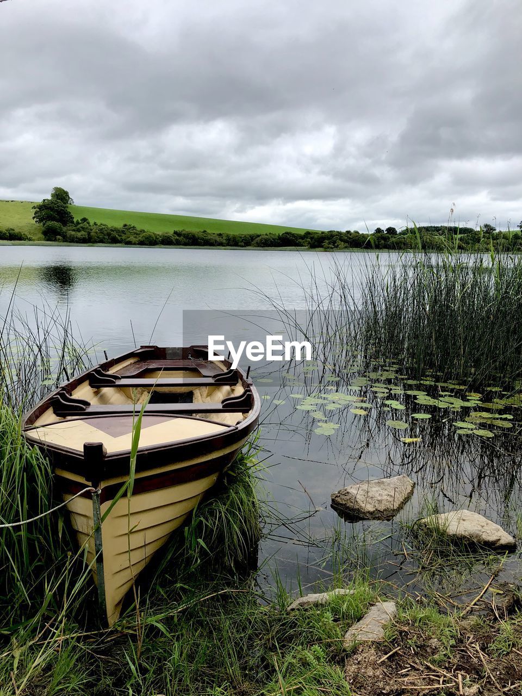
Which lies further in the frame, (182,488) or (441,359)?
(441,359)

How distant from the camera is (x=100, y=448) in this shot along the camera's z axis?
1984 millimetres

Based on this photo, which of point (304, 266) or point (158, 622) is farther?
point (304, 266)

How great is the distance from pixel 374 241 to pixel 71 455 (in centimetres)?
507

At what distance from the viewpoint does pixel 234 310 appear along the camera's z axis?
13.7m

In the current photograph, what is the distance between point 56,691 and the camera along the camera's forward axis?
69.5 inches

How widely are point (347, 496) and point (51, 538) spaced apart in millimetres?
1910

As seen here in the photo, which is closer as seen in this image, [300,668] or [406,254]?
[300,668]

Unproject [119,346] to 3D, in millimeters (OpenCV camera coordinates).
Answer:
(-2661, -26, 8906)

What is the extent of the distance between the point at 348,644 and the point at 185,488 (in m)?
1.06

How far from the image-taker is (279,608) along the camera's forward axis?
7.41 ft

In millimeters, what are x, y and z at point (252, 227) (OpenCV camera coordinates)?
(-987, -14162, 55281)

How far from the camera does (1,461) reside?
2.32 m

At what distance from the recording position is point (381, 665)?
1.69 m

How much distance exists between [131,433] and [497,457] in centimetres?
318

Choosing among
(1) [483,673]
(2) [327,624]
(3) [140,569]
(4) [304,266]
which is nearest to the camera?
(1) [483,673]

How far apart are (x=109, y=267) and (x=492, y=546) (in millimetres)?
27821

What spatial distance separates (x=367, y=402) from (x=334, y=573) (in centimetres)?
321

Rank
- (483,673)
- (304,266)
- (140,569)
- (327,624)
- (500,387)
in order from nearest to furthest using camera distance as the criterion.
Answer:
(483,673)
(327,624)
(140,569)
(500,387)
(304,266)

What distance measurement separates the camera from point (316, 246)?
16.2 m

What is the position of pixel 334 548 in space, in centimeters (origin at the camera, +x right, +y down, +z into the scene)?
(44, 119, 282)

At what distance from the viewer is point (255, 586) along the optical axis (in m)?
2.55

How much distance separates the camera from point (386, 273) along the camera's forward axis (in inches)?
258
